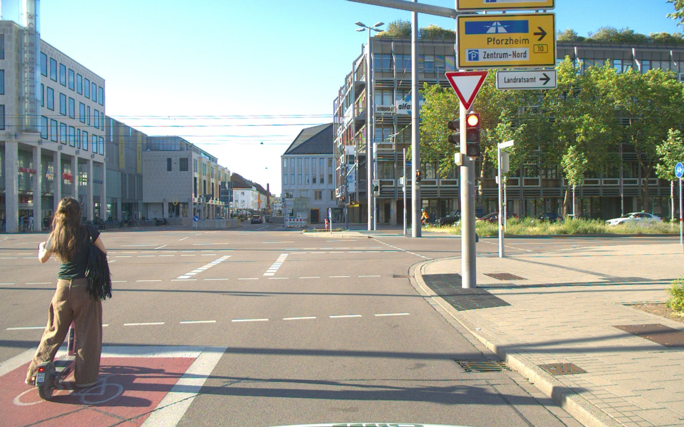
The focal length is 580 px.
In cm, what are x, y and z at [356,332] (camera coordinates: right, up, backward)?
(11, -149, -736)

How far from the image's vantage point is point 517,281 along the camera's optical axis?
1191 centimetres

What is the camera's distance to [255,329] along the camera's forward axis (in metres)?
7.42

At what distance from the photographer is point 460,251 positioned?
69.2 feet

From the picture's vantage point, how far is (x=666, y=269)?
44.0 ft

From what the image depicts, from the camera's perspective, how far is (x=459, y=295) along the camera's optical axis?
1025 cm

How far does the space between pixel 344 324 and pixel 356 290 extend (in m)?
3.24

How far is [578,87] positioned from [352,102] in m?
24.4

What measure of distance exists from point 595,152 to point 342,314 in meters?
52.9

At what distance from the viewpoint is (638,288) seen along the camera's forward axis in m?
10.3

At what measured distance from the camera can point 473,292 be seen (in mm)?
10633

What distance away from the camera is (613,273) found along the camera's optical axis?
12928mm

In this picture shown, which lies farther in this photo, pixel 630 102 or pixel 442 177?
pixel 442 177

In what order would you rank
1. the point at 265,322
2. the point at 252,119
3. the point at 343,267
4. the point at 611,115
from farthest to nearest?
the point at 611,115 > the point at 252,119 > the point at 343,267 > the point at 265,322

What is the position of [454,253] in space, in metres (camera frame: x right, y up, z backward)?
(3.77, -1.47, -20.34)

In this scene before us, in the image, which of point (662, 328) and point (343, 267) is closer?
point (662, 328)

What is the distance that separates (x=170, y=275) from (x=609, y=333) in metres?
9.79

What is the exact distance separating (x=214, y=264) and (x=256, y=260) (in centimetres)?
177

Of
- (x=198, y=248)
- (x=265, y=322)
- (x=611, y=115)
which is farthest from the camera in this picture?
(x=611, y=115)

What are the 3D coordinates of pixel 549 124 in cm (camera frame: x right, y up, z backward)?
(2098, 848, -5985)

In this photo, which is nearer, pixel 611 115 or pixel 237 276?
pixel 237 276

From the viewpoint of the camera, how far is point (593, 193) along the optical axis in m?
69.0

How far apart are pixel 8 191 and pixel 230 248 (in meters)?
48.2
